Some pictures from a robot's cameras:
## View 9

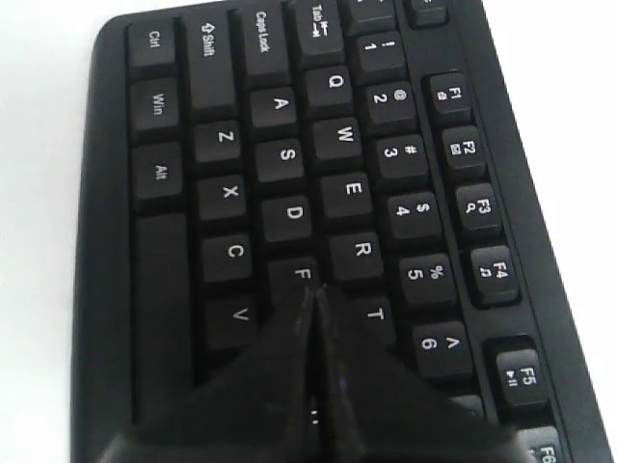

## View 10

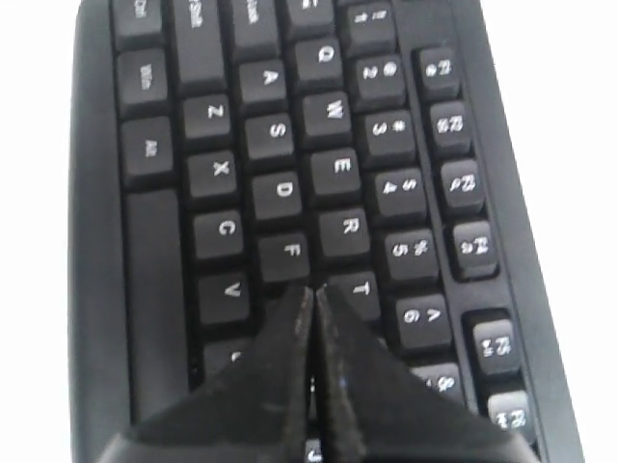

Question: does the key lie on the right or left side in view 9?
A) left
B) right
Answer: A)

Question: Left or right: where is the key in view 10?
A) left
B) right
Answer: A)

